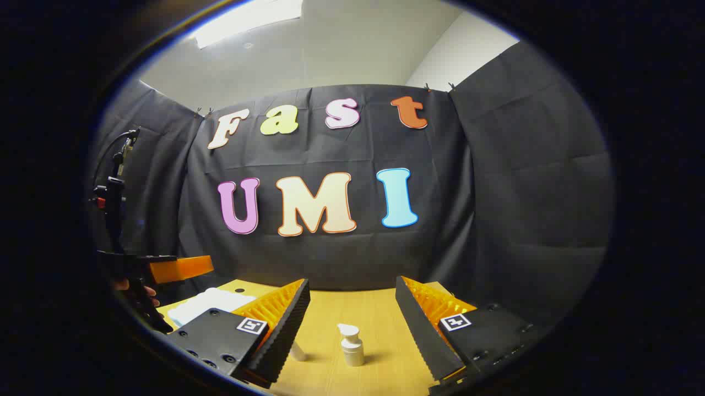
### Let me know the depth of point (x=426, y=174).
83.6 cm

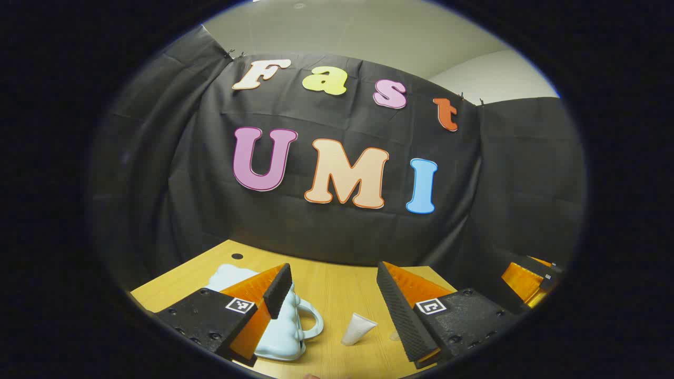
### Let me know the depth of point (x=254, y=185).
71.5 cm

